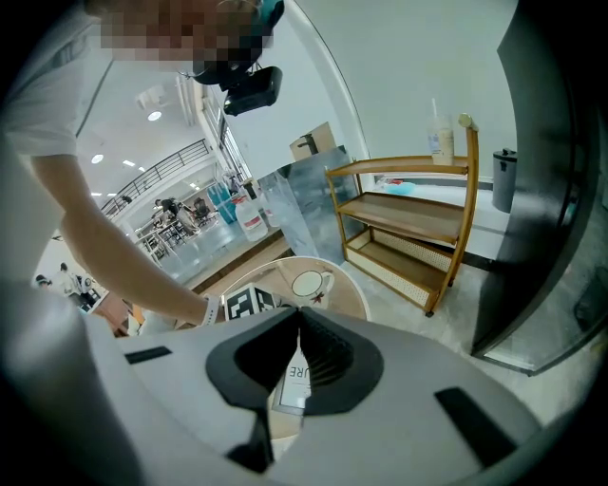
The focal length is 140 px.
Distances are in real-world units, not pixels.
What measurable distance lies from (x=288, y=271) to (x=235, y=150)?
13.923 ft

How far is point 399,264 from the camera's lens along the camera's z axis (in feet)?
2.632

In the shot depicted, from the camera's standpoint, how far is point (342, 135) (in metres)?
0.825

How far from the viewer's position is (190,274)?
148.8 centimetres

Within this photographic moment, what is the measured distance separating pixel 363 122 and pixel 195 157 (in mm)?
6767

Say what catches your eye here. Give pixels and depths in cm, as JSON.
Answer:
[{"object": "wooden shelf rack", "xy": [418, 223], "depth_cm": 46.4}]

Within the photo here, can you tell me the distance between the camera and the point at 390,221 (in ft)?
1.775

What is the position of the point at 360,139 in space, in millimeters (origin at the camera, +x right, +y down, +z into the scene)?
(419, -746, 898)

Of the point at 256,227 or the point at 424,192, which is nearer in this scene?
the point at 424,192

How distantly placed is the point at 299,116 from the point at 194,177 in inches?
258.58

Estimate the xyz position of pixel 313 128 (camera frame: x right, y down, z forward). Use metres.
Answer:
(0.071, -0.875, 0.967)

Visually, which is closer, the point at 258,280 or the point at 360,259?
the point at 258,280

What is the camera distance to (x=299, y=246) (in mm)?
1135

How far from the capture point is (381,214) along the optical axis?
0.619 m

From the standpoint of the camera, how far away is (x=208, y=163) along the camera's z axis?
499.7 centimetres

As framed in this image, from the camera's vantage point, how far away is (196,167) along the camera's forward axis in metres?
4.782

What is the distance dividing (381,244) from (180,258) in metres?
3.093

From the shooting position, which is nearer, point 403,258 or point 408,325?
point 408,325
